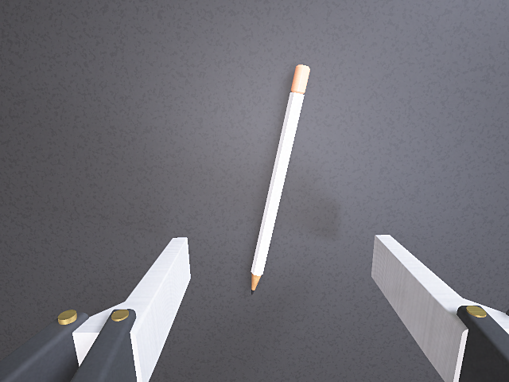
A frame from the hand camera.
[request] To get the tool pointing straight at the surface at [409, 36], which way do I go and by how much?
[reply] 6 centimeters to the right; 10 centimeters up
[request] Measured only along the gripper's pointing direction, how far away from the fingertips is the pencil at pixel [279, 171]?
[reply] 3 centimeters
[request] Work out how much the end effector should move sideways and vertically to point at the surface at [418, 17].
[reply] 7 centimeters to the right; 11 centimeters up
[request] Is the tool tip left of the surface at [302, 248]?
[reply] Yep
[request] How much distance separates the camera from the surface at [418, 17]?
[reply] 15 centimeters
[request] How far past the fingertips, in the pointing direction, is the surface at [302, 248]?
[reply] 3 centimeters
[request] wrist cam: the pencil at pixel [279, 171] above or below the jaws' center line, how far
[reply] 4 centimeters up
